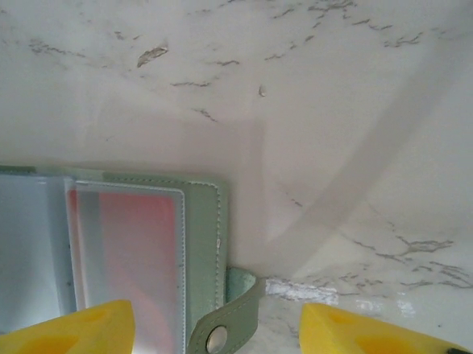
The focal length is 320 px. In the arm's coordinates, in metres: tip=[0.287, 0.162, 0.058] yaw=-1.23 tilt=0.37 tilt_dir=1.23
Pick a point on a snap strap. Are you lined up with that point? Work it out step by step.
Snap strap: at (227, 318)
Going straight down, the gripper lands at: (249, 257)
Gap right in the image ≈ -0.002 m
Gap up in the image ≈ -0.011 m
Image right, in the arm's axes = (cos(yaw), sin(yaw)) = (cos(-1.23), sin(-1.23)) = (0.334, -0.942)
Image up, in the arm's axes = (-sin(yaw), cos(yaw)) = (0.942, 0.334)
Move = gap right × image right + gap up × image up = -0.002 × (0.334, -0.942) + (-0.011) × (0.942, 0.334) = (-0.011, -0.002) m
New position = tip + move = (0.287, 0.162) + (-0.011, -0.002) = (0.276, 0.160) m
Length of the move = √((-0.011)² + (-0.002)²) = 0.011 m
Lined up (within 0.02 m)? 0.011 < 0.02, so yes
